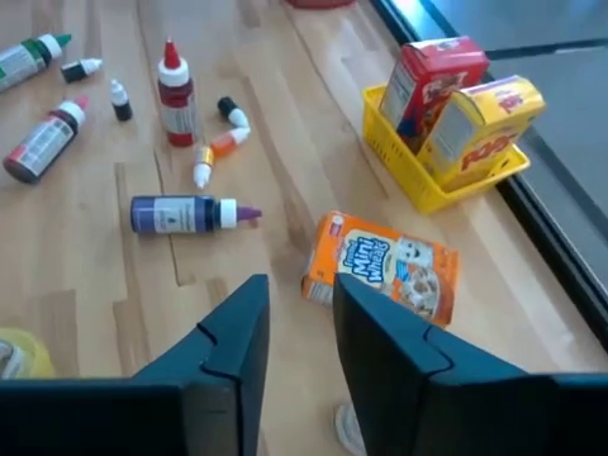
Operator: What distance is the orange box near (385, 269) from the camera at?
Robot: 14.0 in
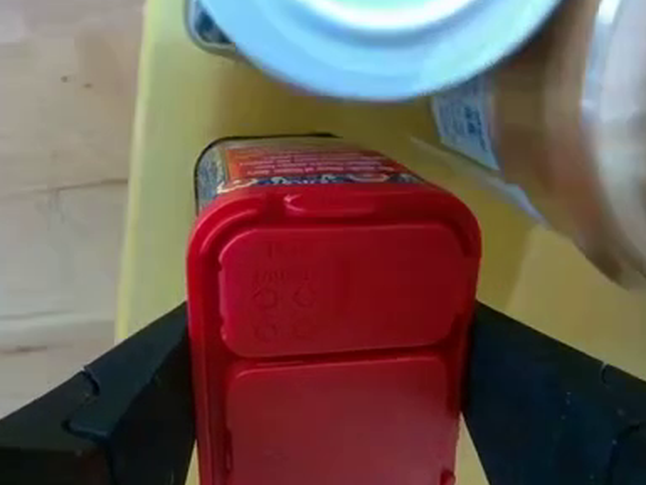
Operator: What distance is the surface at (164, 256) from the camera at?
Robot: 7.0 in
